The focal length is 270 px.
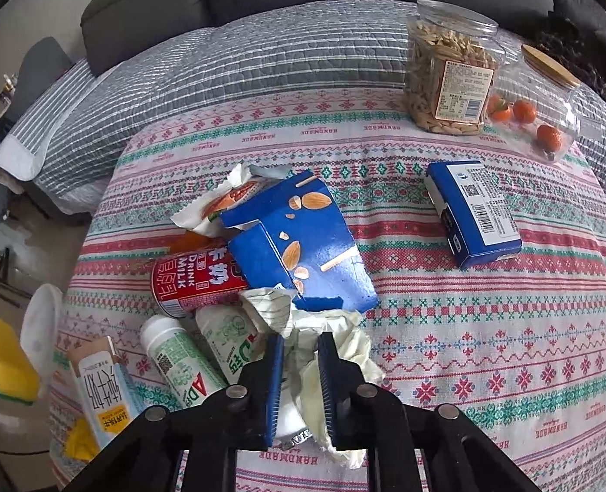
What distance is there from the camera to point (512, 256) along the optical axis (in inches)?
6.51

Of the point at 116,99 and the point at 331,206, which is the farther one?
the point at 116,99

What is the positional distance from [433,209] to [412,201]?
20 millimetres

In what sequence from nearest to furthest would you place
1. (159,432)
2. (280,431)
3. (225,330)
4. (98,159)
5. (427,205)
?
1. (159,432)
2. (280,431)
3. (225,330)
4. (427,205)
5. (98,159)

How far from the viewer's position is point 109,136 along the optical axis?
1.347 ft

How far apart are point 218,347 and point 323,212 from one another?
0.108 metres

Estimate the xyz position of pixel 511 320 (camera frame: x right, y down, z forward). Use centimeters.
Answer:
(16.0, 5.2, 15.3)

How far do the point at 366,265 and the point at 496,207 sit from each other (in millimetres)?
119

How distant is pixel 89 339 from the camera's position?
20.5 cm

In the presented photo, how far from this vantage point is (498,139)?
0.244 m

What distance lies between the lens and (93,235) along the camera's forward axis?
0.915ft

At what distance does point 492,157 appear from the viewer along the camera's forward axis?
23.1 cm

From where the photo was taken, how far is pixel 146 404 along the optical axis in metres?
0.168

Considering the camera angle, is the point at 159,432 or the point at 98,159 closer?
the point at 159,432

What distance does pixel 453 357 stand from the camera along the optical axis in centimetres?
15.0

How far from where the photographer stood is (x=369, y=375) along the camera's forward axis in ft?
0.411

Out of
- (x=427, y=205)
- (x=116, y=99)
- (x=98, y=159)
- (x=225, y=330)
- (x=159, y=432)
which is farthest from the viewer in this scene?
(x=98, y=159)

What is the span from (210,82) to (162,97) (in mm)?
100

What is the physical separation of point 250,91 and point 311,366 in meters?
0.382

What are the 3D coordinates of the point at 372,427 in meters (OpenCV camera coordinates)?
(0.020, 0.049, 0.059)

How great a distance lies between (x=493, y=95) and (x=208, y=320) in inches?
15.89

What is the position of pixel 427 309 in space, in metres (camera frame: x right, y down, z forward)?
(0.088, 0.043, 0.170)
